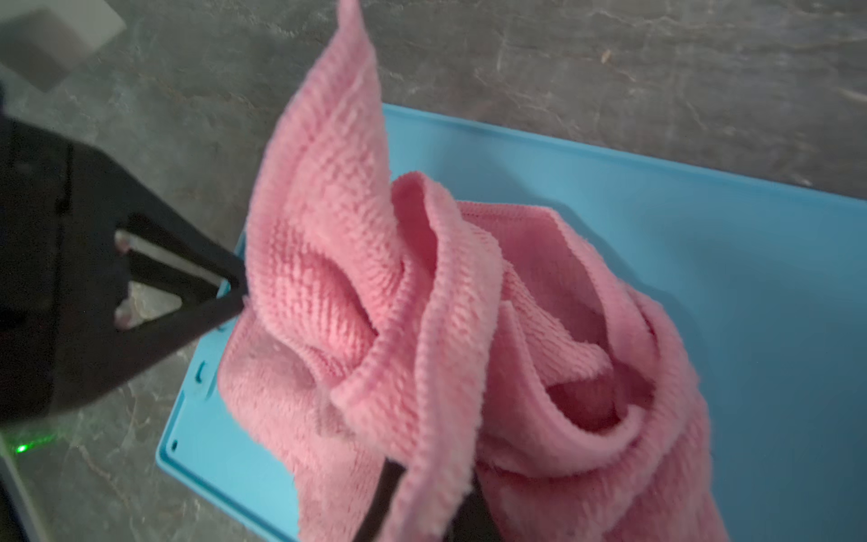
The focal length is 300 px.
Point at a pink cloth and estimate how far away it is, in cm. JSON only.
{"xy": [417, 292], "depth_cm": 7.0}
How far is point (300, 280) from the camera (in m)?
0.068
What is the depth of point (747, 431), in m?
0.105
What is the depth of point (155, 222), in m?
0.104
